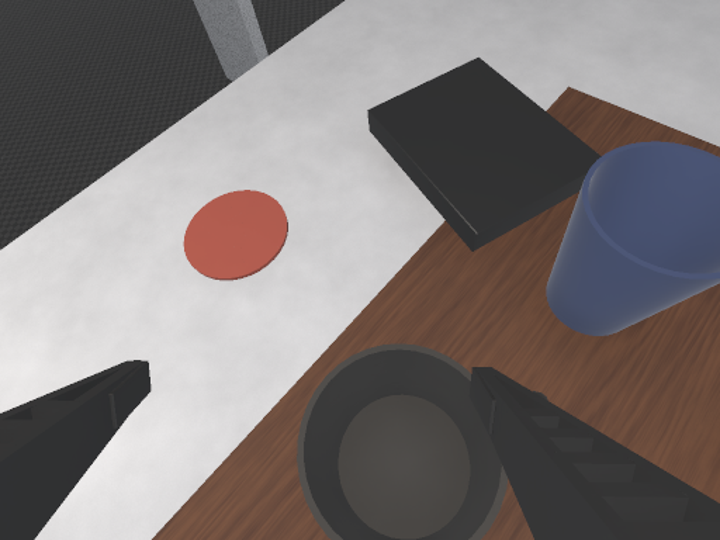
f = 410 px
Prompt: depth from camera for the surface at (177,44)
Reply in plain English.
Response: That's 1708 mm.

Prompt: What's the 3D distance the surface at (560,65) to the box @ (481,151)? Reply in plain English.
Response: 178 mm

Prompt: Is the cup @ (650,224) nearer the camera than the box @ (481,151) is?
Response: Yes.

